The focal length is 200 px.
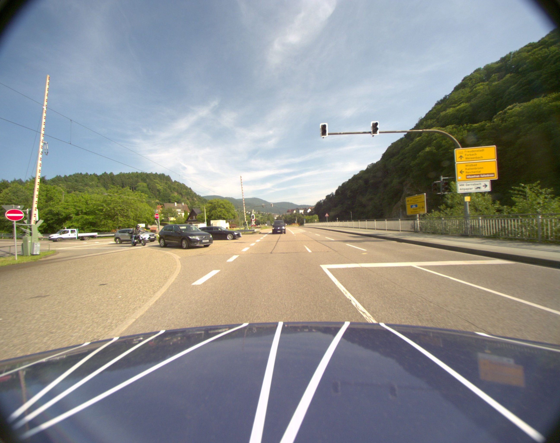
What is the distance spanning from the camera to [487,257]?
7.50 metres

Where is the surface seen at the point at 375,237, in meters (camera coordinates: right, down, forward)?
(8.45, 1.24, 17.62)

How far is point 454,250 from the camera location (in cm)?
925

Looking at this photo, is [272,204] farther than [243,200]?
Yes

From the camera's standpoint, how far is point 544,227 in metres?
8.14

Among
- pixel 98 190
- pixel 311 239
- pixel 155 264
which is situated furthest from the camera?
pixel 98 190

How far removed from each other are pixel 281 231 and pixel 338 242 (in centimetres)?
1127

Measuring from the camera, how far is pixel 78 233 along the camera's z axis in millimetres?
35953

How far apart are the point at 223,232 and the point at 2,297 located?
1464 cm

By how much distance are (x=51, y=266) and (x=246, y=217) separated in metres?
22.7

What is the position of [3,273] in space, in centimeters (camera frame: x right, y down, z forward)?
(-1071, 191, 758)

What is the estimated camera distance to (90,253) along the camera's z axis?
46.0ft

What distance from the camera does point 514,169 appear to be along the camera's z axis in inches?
2262

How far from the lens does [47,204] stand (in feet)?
156

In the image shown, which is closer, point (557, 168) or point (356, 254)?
point (356, 254)

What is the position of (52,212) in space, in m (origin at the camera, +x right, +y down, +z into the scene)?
(-52.13, -2.46, 44.90)

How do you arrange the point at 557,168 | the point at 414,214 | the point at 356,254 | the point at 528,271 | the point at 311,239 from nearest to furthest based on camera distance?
the point at 528,271 → the point at 356,254 → the point at 414,214 → the point at 311,239 → the point at 557,168

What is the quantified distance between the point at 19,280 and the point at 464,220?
2255 cm

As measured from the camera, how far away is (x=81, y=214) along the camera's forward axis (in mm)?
45654

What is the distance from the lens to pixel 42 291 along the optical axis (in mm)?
5339

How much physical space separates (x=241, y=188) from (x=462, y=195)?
2522 centimetres

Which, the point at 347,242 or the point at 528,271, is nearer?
the point at 528,271

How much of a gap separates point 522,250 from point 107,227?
7291cm
